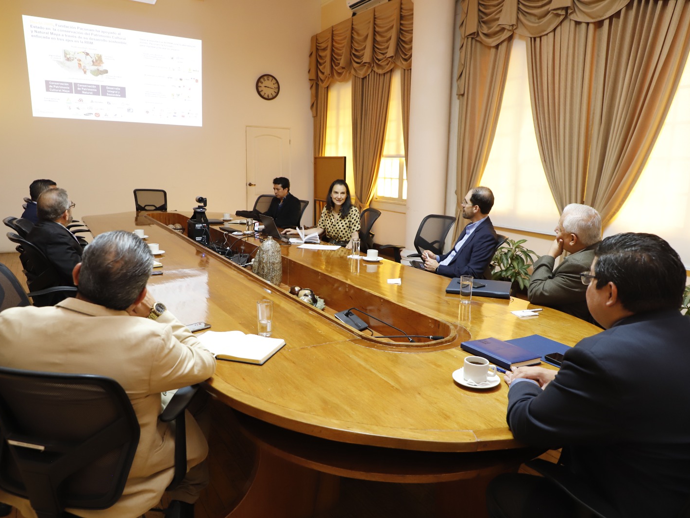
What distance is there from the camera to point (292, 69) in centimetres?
834

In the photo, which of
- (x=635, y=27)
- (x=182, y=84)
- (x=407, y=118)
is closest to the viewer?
(x=635, y=27)

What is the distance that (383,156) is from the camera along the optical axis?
705 cm

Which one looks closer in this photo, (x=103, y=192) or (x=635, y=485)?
(x=635, y=485)

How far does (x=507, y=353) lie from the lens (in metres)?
1.64

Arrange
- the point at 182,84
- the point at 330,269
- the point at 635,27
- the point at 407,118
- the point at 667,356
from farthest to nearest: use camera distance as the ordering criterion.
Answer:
1. the point at 182,84
2. the point at 407,118
3. the point at 635,27
4. the point at 330,269
5. the point at 667,356

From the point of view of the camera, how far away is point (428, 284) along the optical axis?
2.73 m

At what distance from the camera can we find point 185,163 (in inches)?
302

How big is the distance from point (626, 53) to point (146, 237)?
13.7 ft

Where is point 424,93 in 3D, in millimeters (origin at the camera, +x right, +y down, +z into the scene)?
(913, -1901, 5517)

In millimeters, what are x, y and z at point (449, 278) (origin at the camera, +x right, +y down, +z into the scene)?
(632, 119, 2901)

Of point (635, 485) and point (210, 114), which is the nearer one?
point (635, 485)

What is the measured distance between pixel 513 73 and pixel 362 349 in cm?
429

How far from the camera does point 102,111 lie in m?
6.95

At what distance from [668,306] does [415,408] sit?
2.19ft

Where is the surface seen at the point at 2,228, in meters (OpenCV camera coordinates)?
(-4.74, -0.43, 6.67)

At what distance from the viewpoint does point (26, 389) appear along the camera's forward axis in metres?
1.15

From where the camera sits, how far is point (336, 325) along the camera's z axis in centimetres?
198

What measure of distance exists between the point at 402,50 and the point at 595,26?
2.66 meters

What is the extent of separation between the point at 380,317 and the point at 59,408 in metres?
1.53

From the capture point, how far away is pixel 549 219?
4.75 m

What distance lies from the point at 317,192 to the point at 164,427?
7.13 metres

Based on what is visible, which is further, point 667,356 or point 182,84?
point 182,84
